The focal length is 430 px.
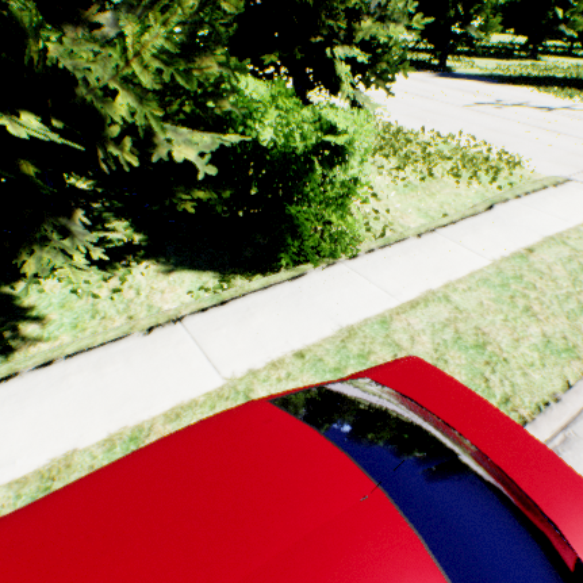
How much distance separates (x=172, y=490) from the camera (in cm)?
148

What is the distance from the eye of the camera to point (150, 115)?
11.3 feet

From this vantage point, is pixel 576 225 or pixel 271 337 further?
pixel 576 225

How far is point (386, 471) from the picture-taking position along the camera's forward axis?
1.61 metres

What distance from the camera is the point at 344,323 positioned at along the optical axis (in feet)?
15.4

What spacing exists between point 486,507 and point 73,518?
4.94 ft

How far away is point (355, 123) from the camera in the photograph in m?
5.22

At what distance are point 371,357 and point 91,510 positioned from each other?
3124 millimetres

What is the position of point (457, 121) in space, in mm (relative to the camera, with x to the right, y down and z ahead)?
(5043, -5062, 12876)

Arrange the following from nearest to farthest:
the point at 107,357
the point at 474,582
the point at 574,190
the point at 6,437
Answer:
the point at 474,582, the point at 6,437, the point at 107,357, the point at 574,190

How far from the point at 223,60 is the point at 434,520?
4263 millimetres

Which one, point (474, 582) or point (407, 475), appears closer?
point (474, 582)

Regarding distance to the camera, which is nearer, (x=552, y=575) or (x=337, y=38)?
(x=552, y=575)

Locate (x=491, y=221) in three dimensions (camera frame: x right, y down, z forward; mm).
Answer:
(3306, -1140, 6855)

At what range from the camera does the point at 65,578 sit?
1263 mm

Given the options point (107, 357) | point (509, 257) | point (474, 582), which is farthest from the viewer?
point (509, 257)

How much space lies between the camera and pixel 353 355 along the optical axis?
4.25 metres

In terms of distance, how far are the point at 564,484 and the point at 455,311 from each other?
3068mm

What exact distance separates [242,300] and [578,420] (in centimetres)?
365

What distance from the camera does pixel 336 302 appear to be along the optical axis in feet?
16.5

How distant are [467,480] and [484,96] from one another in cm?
1779

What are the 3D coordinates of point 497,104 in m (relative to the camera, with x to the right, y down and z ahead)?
(7.29, -6.51, 14.98)

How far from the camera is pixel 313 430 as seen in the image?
174 centimetres
